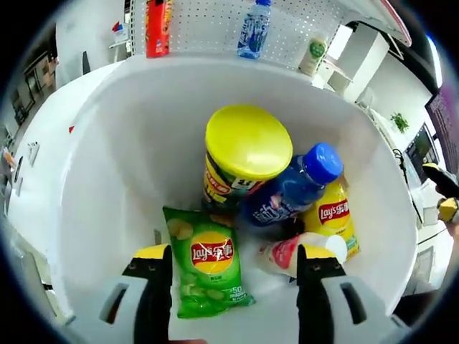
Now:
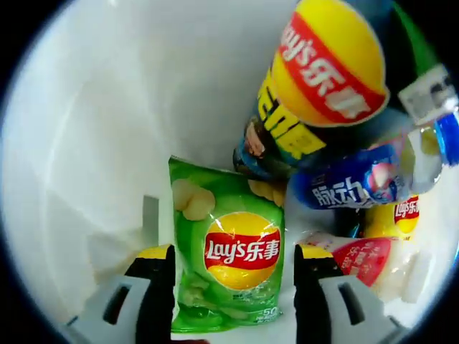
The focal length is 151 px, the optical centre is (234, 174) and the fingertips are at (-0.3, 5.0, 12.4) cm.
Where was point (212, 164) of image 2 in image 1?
[188, 208]
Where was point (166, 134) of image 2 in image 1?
[160, 194]
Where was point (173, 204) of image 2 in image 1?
[169, 233]
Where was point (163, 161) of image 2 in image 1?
[160, 209]
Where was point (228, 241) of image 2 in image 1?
[203, 247]
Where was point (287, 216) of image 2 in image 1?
[243, 234]
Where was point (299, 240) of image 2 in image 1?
[256, 248]
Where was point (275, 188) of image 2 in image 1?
[226, 217]
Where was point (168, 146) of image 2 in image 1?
[162, 201]
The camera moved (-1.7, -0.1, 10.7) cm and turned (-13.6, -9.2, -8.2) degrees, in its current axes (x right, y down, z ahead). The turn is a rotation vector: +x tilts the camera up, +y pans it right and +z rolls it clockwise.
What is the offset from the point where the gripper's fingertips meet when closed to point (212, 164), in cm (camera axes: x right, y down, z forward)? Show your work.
Same point in image 1: (188, 208)
Lens distortion: small
Corrected for the turn = (188, 208) rotated by (13.6, 9.2, 8.2) degrees = (213, 166)
Shift in y = 166 − 164 = 2 px, too small to triangulate
Depth by eye ≈ 18.1 cm
Right of the camera = (x − centre x) × depth ÷ focal length = (212 − 234) × 18.1 ÷ 151 = -2.6 cm
Down from the camera = (y − centre y) × depth ÷ focal length = (164 − 174) × 18.1 ÷ 151 = -1.2 cm
Offset = (right, down, depth) − fingertips = (-2.6, -1.2, 18.1) − (-0.3, 5.0, 12.4) = (-2.3, -6.2, 5.7) cm
If I closed now, would that point be between the fingertips? no
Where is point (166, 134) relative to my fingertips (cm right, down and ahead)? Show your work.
Same point in image 1: (160, 194)
Lens distortion: too large to triangulate
Depth by eye ≈ 13.2 cm
Right of the camera ≈ -6.5 cm
Down from the camera ≈ -3.8 cm
Offset = (right, down, depth) − fingertips = (-6.5, -3.8, 13.2) − (-0.3, 5.0, 12.4) = (-6.2, -8.8, 0.8) cm
If I closed now, would that point be between the fingertips? no
